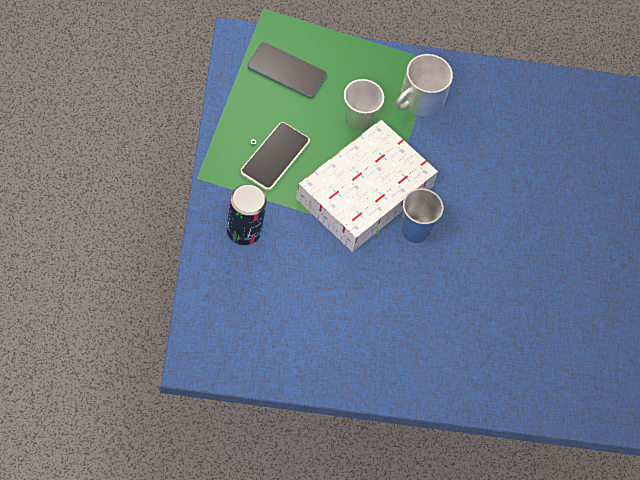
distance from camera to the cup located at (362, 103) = 3.60 m.
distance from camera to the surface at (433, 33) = 4.48 m.
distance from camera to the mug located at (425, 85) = 3.66 m.
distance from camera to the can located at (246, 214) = 3.33 m.
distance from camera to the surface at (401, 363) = 3.36 m.
